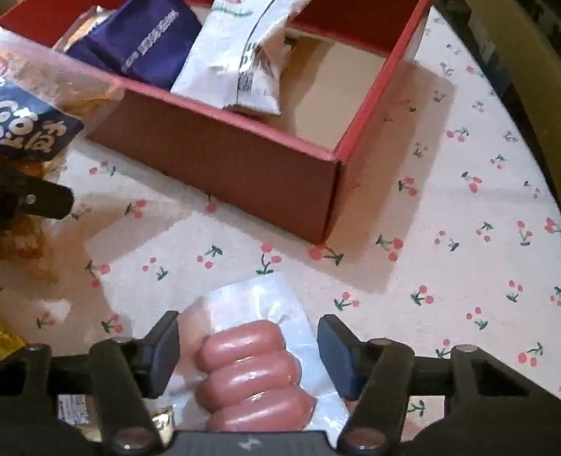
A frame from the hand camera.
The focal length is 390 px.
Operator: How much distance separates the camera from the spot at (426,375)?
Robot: around 9 cm
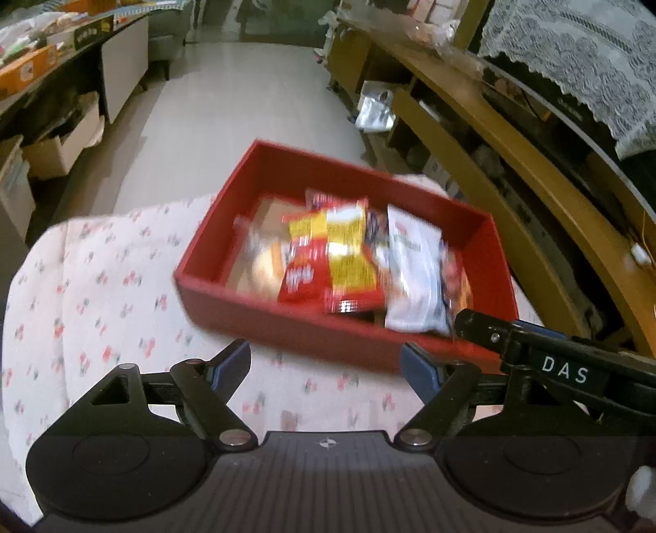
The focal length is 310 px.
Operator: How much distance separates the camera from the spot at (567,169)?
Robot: around 42 cm
